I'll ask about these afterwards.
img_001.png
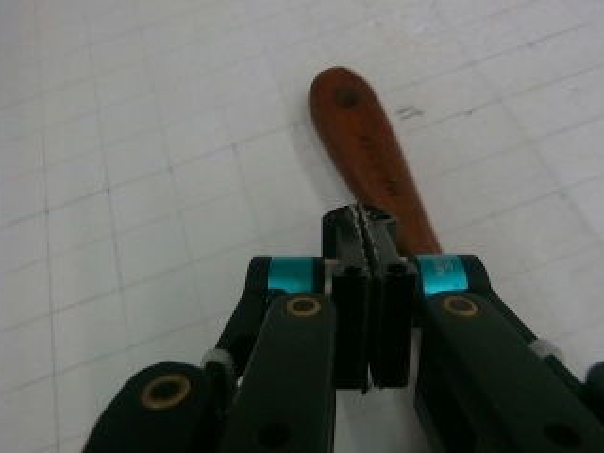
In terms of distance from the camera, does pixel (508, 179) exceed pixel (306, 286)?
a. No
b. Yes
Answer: b.
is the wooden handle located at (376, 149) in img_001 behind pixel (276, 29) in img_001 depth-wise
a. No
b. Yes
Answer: a.
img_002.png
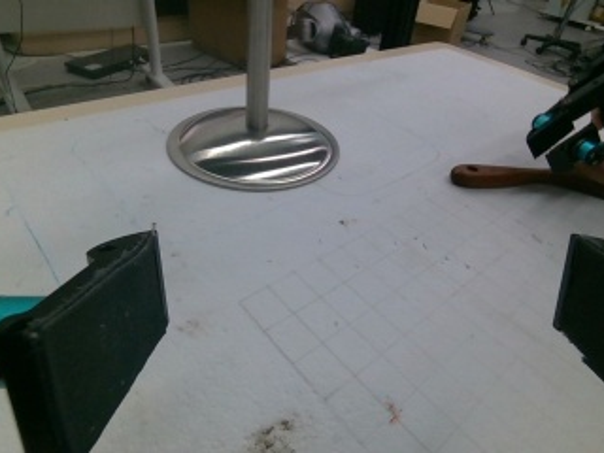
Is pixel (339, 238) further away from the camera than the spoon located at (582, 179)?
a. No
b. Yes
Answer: a.
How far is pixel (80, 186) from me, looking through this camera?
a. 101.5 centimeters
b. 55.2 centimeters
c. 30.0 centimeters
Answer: c.
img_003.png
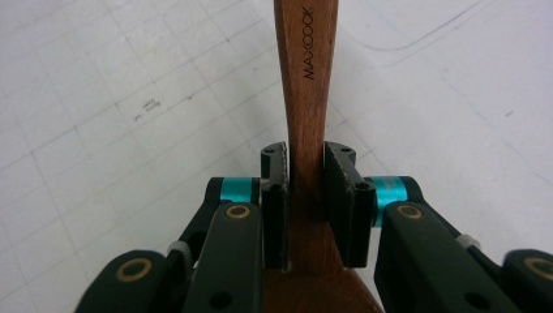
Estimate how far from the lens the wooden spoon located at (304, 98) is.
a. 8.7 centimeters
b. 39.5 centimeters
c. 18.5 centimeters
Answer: a.
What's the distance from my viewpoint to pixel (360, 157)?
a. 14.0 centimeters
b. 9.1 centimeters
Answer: a.
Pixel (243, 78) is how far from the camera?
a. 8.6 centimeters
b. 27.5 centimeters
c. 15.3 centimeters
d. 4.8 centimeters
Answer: c.
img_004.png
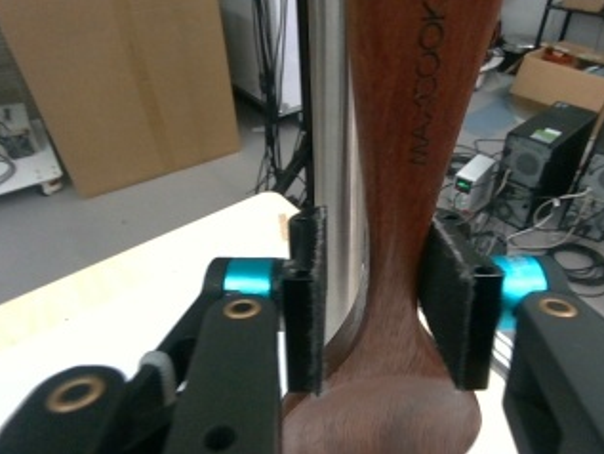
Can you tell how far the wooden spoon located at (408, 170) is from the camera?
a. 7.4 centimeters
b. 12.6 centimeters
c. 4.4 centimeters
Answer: a.
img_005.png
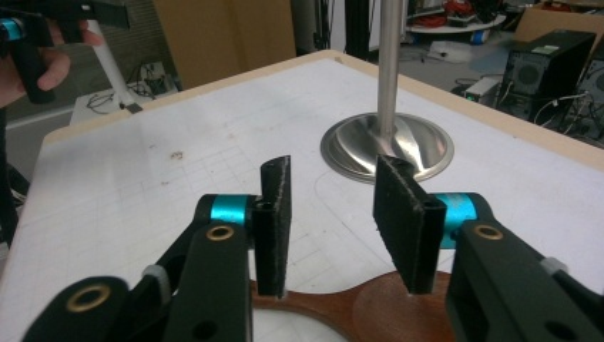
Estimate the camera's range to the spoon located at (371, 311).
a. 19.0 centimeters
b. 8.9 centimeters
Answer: a.
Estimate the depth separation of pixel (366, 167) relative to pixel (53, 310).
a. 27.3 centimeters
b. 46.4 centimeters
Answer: a.
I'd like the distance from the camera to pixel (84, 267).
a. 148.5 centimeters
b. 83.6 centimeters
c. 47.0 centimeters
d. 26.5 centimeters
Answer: d.
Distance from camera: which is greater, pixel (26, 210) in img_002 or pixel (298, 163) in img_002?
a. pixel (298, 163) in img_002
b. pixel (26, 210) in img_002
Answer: a.
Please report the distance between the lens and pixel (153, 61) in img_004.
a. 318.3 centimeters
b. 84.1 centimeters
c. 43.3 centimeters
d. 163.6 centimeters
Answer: d.
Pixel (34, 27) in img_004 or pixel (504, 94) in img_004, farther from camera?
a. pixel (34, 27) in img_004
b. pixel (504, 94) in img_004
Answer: b.
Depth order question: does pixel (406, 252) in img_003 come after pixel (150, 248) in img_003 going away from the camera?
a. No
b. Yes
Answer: a.
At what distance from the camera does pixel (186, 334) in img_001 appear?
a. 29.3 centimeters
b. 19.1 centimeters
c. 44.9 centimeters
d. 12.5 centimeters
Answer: d.
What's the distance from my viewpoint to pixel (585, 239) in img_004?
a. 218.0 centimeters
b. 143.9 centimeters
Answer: b.
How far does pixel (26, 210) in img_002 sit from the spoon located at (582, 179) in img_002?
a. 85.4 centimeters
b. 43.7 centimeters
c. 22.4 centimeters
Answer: b.
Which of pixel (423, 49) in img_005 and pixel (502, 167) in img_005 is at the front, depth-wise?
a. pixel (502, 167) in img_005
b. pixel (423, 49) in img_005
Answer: a.
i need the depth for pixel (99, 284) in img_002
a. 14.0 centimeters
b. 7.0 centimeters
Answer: b.
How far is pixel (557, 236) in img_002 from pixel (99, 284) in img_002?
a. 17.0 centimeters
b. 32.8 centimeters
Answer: b.
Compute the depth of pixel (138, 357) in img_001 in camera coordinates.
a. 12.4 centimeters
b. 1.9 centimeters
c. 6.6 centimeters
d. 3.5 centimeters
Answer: a.
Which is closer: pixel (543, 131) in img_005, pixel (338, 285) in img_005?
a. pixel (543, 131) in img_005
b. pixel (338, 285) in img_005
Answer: b.
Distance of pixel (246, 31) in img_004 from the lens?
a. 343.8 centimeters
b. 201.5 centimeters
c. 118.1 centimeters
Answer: b.
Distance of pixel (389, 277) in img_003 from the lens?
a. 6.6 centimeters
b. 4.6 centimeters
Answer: a.
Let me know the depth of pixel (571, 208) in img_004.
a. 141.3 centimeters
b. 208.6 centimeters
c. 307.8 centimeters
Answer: a.
